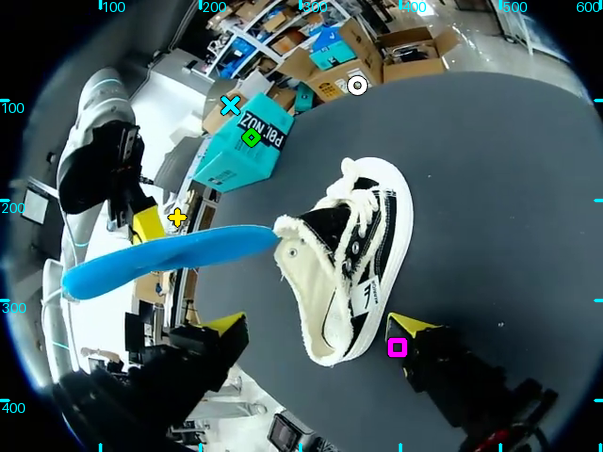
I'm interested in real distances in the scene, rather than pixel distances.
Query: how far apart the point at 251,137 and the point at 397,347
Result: The distance from the point at 251,137 to the point at 397,347 is 504 mm.
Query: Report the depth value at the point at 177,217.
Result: Measured from the camera, the point at 177,217 is 1280 mm away.
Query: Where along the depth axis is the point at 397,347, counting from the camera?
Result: The distance between the lens and the point at 397,347 is 81 mm.
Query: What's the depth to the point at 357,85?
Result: The distance between the lens and the point at 357,85 is 1059 mm.
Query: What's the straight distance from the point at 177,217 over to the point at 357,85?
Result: Straight-line distance, the point at 177,217 to the point at 357,85: 1668 mm.
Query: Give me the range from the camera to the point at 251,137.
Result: From where the picture was taken, the point at 251,137 is about 429 mm away.
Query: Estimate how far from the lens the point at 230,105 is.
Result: The range from the camera to the point at 230,105 is 1311 mm.
